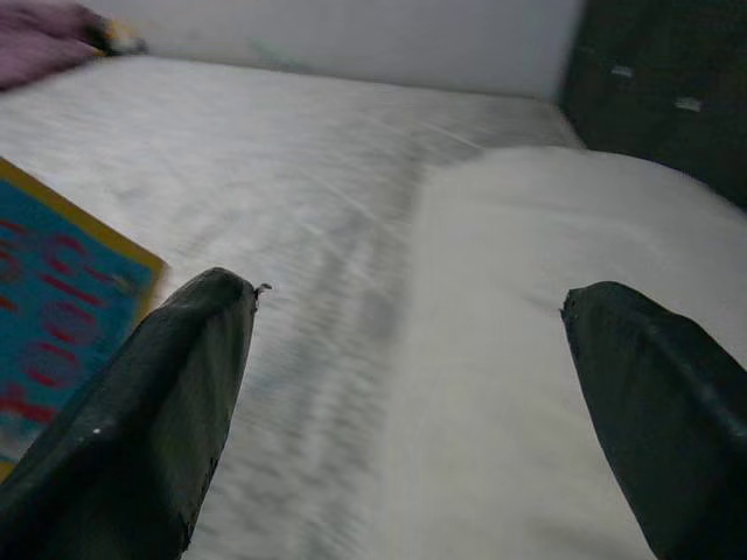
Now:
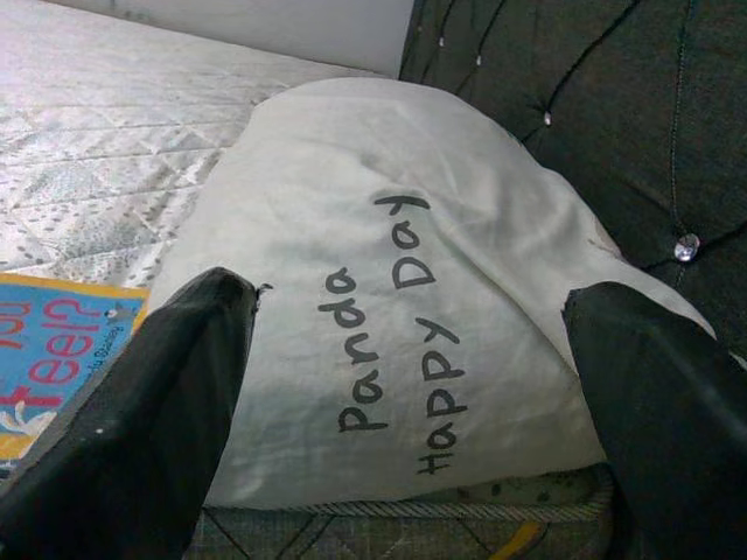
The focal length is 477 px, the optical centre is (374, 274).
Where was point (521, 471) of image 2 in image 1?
out of view
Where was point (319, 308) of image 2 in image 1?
out of view
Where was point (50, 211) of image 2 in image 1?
hidden
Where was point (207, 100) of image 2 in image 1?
[363, 161]
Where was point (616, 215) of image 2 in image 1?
out of view
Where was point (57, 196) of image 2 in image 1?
hidden
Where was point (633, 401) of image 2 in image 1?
on the gripper
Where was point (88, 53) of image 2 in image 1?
[249, 115]
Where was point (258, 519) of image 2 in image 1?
out of view
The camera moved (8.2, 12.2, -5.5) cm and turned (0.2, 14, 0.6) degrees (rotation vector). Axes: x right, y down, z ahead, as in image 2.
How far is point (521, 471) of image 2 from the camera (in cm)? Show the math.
Match in image 1: out of view, so can't triangulate
Depth ≈ 26.9 cm
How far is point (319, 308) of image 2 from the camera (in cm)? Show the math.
Match in image 1: out of view, so can't triangulate
Depth ≈ 24.4 cm
